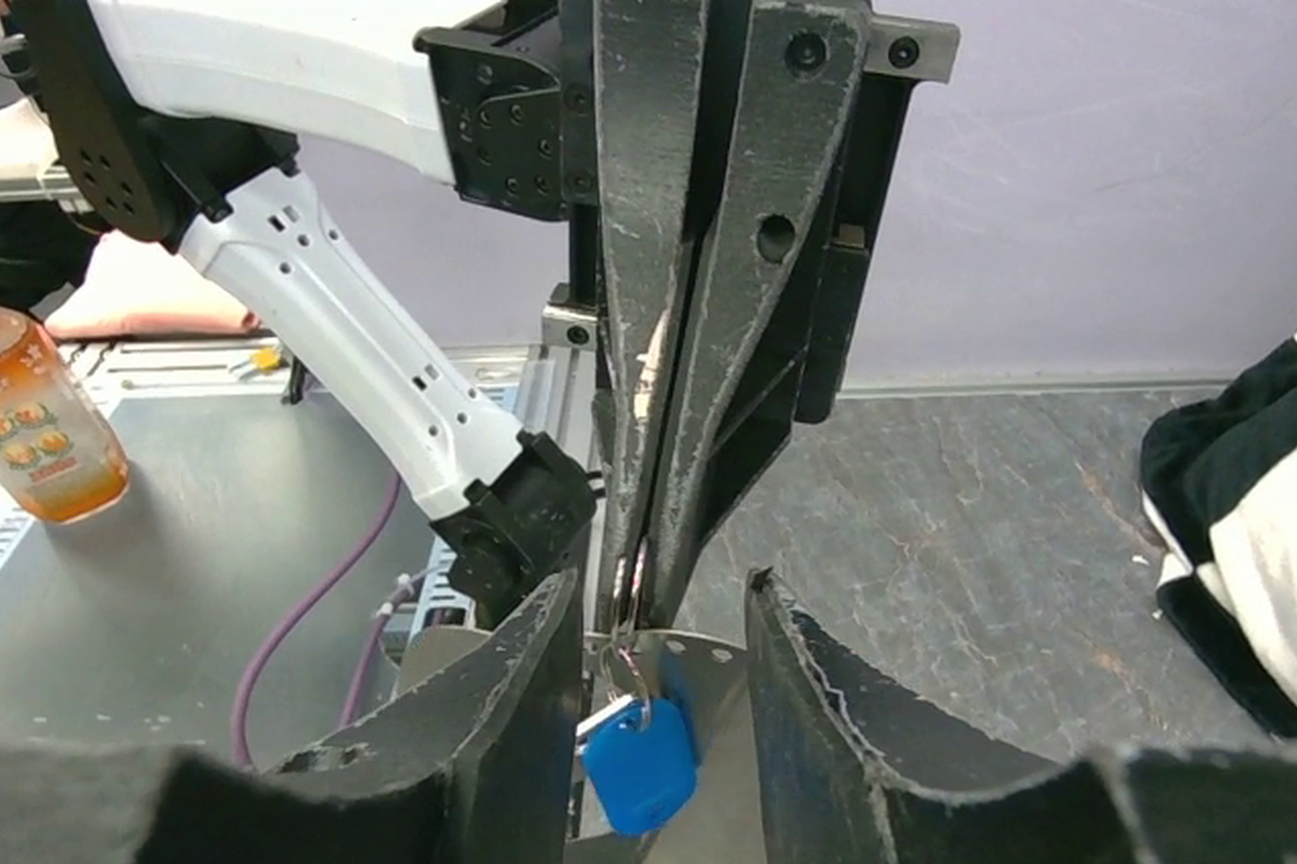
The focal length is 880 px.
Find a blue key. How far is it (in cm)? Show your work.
Location: (637, 761)
Endpoints: (593, 789), (691, 745)
Span in pixels = √((691 - 593)² + (789 - 745)²) = 107 px
Real span ≈ 2.1 cm
Distance = focal length · real span / span in pixels = 880 · 2.1 / 107 = 17.3 cm
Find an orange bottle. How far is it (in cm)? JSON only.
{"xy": [9, 397], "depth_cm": 60.9}
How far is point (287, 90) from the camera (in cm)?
33.4
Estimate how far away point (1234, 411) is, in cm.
62.7
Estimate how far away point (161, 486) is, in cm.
72.2
